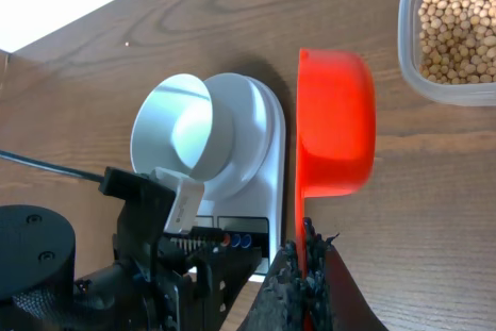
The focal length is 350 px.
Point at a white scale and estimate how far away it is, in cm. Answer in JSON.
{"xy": [240, 207], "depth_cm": 35.3}
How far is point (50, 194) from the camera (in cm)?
60.4
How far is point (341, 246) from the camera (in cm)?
31.3
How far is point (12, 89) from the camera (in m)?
0.805
